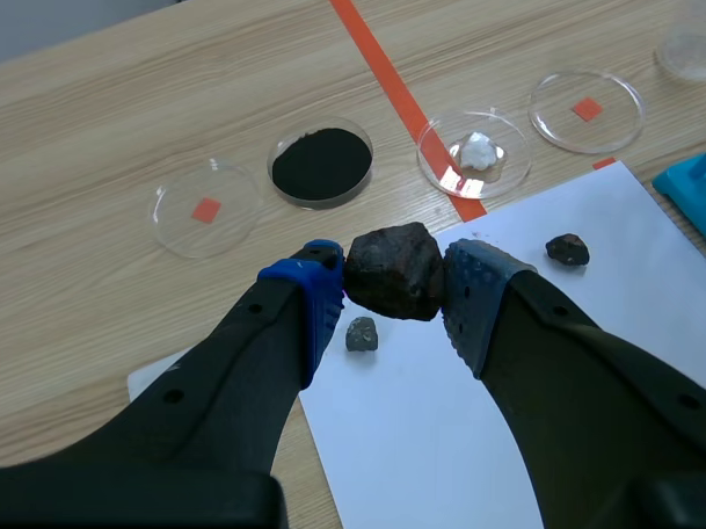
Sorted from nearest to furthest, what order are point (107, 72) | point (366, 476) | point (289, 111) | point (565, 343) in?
point (565, 343), point (366, 476), point (289, 111), point (107, 72)

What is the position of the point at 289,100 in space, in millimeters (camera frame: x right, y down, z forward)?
(-59, -152, 422)

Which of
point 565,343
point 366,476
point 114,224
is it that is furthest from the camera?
point 114,224

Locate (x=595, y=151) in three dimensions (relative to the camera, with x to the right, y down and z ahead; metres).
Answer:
(0.195, -0.091, 0.365)

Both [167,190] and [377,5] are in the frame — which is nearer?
[167,190]

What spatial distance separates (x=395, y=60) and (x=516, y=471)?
361 mm

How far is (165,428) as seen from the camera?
0.071 meters

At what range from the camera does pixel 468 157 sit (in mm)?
359

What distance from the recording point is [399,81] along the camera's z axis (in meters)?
0.420

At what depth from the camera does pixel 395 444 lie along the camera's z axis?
0.920 ft

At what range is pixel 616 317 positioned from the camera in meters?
0.303

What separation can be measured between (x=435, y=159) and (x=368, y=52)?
0.146 metres

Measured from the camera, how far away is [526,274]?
0.117m

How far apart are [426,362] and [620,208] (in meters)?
0.190

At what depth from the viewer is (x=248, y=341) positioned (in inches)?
3.65

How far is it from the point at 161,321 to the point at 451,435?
0.217 m

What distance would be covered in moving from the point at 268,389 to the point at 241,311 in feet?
0.061

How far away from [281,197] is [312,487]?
21.6 cm

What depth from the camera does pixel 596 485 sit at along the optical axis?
0.084m

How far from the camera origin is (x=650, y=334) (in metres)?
0.295

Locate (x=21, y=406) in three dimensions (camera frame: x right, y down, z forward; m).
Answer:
(-0.230, 0.099, 0.314)

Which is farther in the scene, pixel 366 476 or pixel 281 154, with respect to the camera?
pixel 281 154
